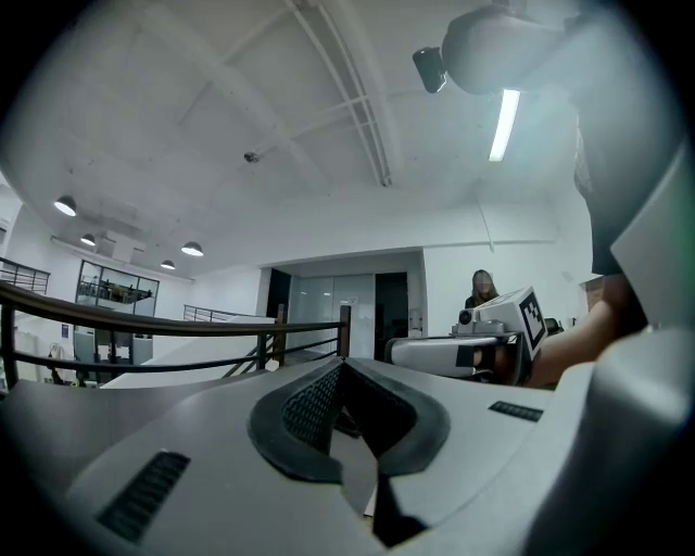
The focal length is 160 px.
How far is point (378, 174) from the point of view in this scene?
2526 millimetres

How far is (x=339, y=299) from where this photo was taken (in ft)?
16.01

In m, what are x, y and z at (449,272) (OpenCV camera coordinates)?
(1.512, -0.092, 2.153)

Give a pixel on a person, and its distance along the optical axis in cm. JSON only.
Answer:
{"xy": [480, 288], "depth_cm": 131.6}

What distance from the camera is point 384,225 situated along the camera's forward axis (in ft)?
8.67

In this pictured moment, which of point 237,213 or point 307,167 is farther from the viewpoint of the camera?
point 237,213

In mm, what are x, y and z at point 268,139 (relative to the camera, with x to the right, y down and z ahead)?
(-1203, -2191, 1979)

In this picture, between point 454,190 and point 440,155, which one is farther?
point 454,190

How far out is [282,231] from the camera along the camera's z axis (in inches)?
136.90

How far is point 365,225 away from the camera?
2.78 meters

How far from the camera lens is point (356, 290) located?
4750 mm

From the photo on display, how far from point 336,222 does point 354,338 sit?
3145 mm

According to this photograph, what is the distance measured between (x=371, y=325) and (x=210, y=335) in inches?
158.59

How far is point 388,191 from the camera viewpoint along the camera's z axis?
2.76 metres

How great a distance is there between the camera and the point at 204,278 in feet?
16.58

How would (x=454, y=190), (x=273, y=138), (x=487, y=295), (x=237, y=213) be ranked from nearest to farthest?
(x=487, y=295) < (x=273, y=138) < (x=454, y=190) < (x=237, y=213)

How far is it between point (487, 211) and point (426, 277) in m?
1.53

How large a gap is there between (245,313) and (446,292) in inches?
174.26
